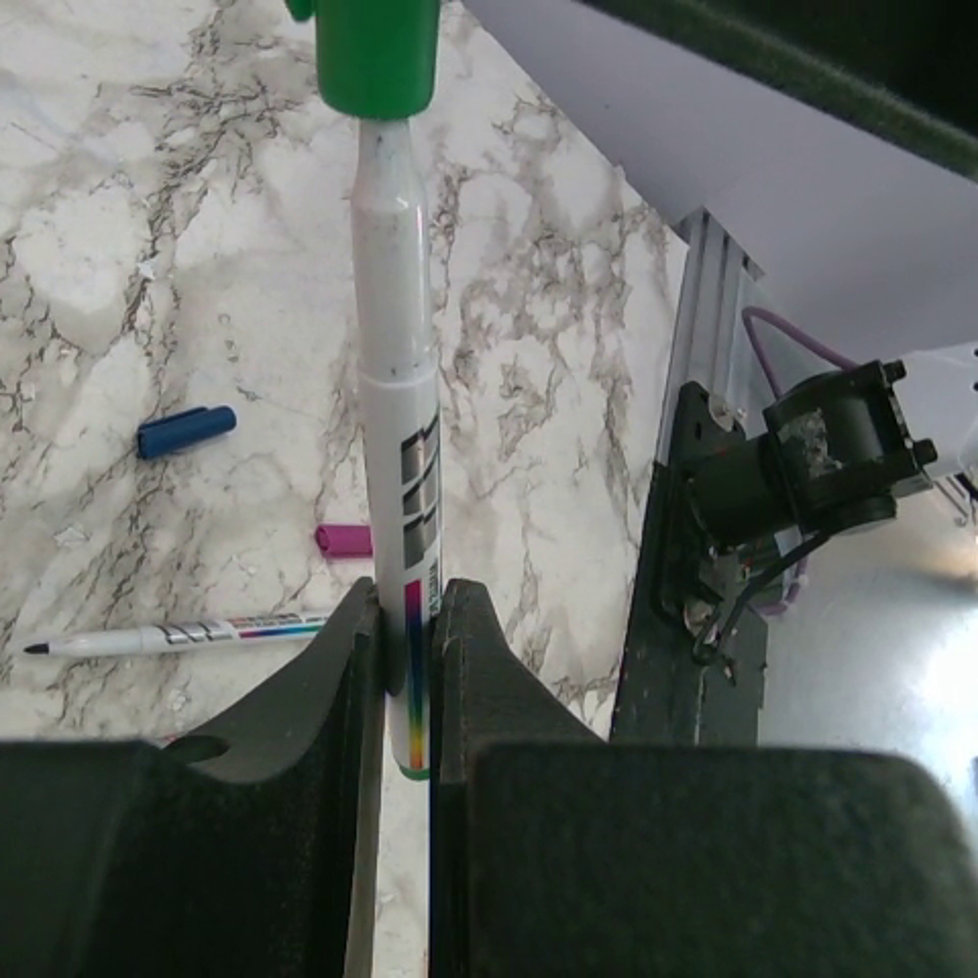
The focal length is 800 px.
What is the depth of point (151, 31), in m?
0.377
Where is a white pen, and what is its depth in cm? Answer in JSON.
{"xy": [151, 640], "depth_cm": 27.5}
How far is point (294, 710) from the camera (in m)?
0.086
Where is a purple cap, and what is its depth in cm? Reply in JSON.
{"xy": [341, 540], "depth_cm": 34.0}
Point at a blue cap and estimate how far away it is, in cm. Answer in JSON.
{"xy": [159, 437], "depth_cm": 30.1}
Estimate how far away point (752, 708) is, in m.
0.505
